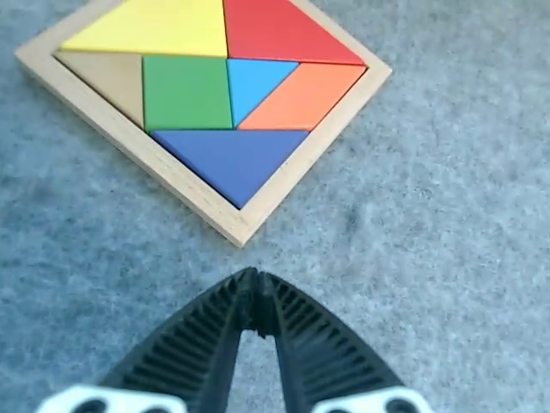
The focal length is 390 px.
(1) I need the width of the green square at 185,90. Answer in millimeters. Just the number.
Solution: 35
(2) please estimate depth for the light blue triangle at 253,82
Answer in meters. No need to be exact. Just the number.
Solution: 0.17
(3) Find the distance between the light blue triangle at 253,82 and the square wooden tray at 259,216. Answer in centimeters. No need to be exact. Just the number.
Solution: 6
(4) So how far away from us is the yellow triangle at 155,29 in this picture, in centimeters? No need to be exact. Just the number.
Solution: 17
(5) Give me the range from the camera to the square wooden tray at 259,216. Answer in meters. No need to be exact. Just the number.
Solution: 0.16
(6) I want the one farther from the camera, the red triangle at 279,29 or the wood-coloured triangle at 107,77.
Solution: red triangle
